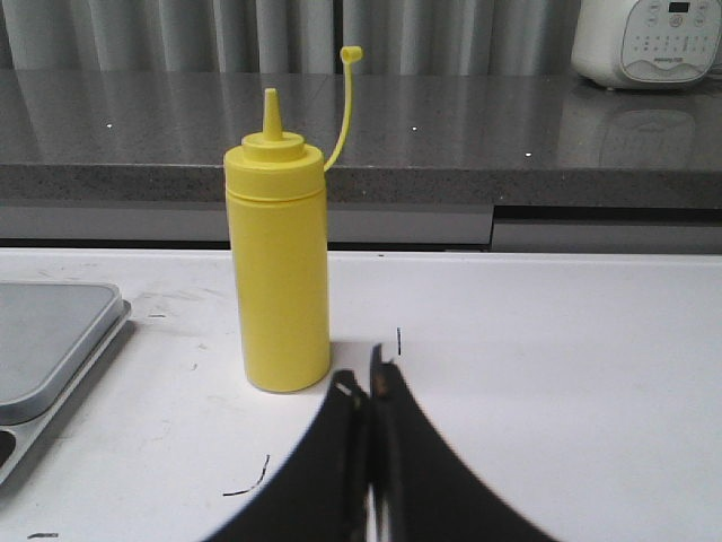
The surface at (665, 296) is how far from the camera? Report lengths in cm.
around 51.5 cm

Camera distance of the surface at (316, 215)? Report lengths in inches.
around 13.3 in

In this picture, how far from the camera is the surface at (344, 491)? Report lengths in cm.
around 7.1 cm

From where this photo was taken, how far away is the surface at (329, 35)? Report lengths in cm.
around 109.3 cm

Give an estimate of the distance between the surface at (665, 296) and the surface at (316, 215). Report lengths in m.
around 0.360 m

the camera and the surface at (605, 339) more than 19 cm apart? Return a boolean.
true

